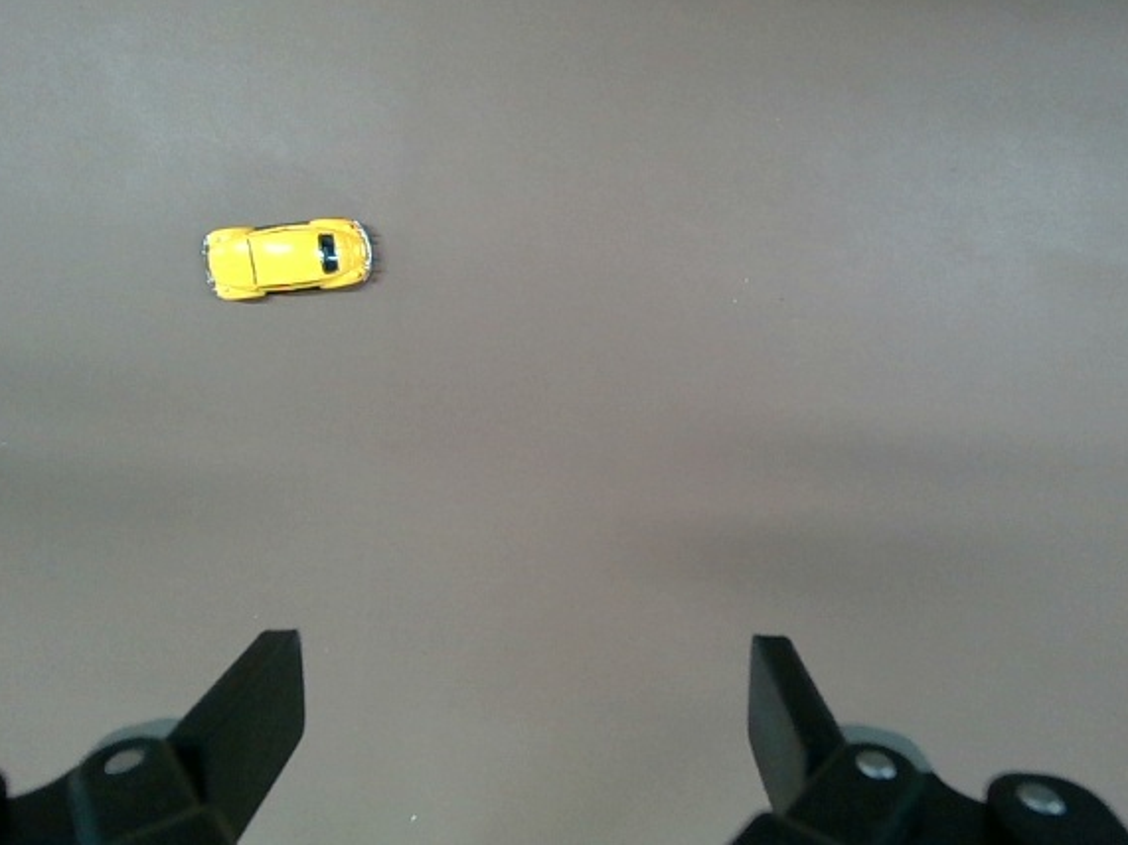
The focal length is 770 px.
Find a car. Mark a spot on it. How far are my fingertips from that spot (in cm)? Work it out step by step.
Where the fingertips would meet: pixel (533, 652), depth ≈ 16.4 cm
Car: pixel (287, 261), depth ≈ 48.7 cm
Forward = object depth - fingertip depth = 48.7 - 16.4 = 32.3 cm
Right of the fingertips ≈ -17.9 cm
Down from the fingertips ≈ -13.2 cm
Straight-line distance = √(forward² + right² + down²) = √(32.3² + (-17.9)² + (-13.2)²) = 39.2 cm
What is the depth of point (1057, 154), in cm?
53.3
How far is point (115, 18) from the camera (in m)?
0.498
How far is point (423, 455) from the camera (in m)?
0.548
